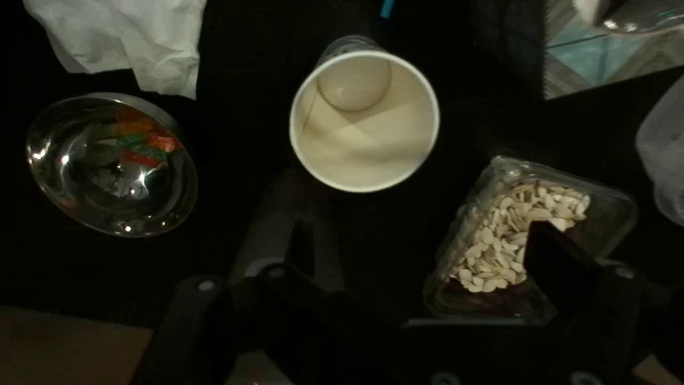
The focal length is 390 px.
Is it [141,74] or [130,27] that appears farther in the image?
[141,74]

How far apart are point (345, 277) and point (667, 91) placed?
0.36m

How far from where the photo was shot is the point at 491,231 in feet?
1.27

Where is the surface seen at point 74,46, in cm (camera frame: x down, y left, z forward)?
(-11.1, 20.5, 29.7)

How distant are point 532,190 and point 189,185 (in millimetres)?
298

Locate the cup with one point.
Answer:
[369, 133]

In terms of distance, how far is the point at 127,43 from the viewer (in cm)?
28.9

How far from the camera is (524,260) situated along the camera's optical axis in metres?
0.16

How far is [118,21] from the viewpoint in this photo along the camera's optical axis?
0.28 meters

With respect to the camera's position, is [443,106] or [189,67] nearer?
[189,67]

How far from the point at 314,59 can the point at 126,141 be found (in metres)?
0.17

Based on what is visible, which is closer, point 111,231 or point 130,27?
point 130,27

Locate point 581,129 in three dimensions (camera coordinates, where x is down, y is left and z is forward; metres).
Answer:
(-0.060, -0.218, 0.363)

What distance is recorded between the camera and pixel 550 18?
18.6 cm

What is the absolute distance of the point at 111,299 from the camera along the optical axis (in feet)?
1.50

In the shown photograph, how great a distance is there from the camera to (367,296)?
47.1 centimetres

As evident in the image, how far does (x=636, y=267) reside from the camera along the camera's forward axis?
1.518 feet

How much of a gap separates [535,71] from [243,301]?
18.9cm
